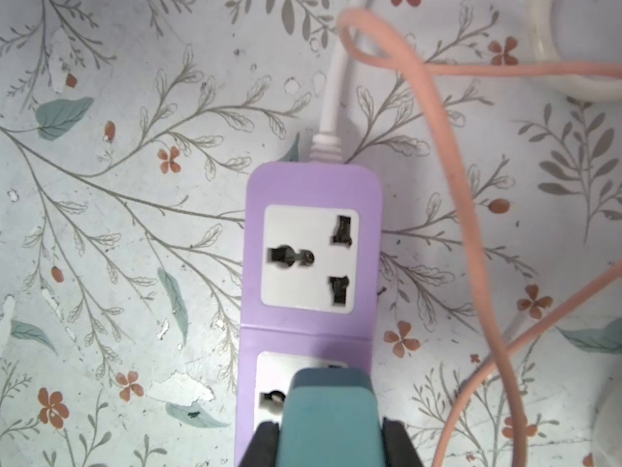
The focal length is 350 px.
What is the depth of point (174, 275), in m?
0.164
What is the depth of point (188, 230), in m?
0.162
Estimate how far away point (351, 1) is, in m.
0.145
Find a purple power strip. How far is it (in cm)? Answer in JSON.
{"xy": [287, 331], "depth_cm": 12.1}
